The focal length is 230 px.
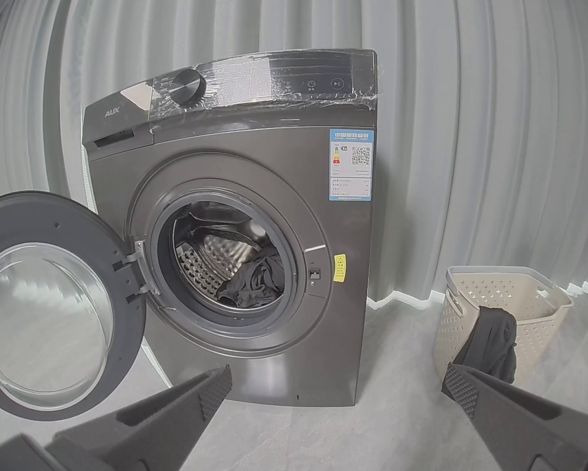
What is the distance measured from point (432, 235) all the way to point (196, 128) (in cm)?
93.5

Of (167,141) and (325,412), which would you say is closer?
(167,141)

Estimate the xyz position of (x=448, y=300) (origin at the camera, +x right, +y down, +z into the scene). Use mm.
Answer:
(447, 187, 558)

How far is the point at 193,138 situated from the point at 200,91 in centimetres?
7.6

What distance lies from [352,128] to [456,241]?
34.84 inches

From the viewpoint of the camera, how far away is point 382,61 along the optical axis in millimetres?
710

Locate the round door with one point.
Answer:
[43, 303]

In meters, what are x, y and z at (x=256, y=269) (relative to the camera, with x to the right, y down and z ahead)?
(-0.098, 0.085, 0.589)

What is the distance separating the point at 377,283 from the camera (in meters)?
0.989

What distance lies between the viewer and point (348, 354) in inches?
18.41

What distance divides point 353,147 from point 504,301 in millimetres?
811

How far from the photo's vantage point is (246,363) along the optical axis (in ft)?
1.717

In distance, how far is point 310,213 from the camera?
0.382m

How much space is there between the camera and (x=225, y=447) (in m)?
0.472

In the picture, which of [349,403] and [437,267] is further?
[437,267]

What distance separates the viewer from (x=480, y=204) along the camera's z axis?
2.622 ft

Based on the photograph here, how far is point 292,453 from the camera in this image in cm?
44.7
